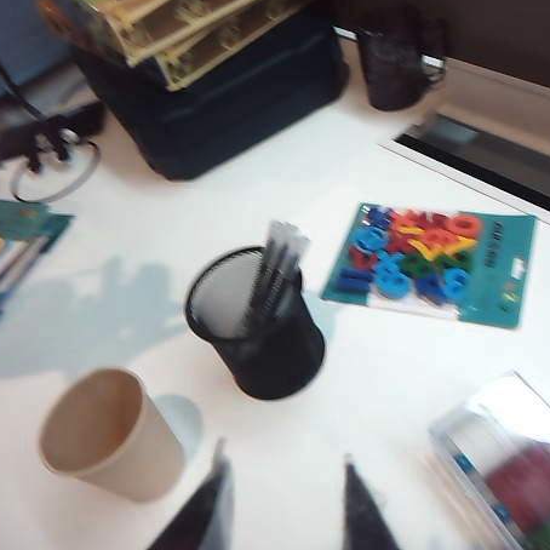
If the pen container located at <274, 356> marks the destination, how far should the paper cup located at <107, 437> travel left/right, up/down and forward/back as the camera sees it? (Unit: cm)
=> Right: 13 centimeters, up: 6 centimeters and back: 1 centimeter
Is the paper cup too wide to fit in the gripper, which opens to 6 centimeters? True or false?
=> True
